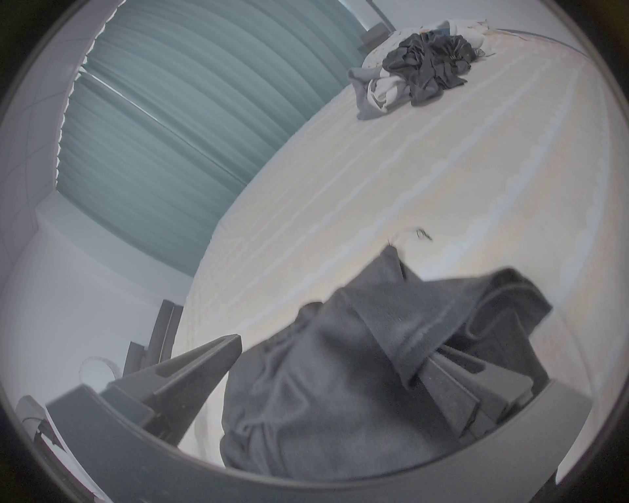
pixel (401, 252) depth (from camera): 14.3 centimeters.
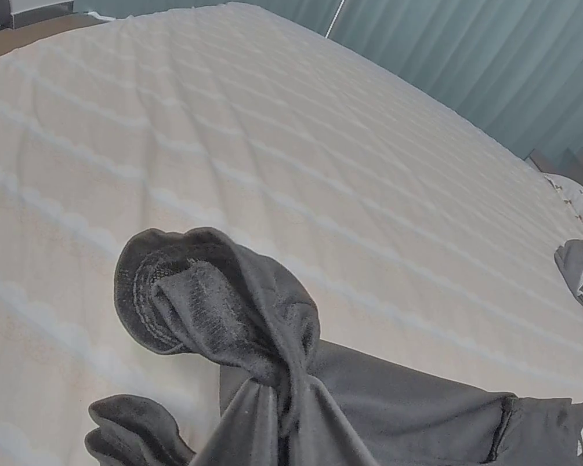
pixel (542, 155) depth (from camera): 142.3 centimeters.
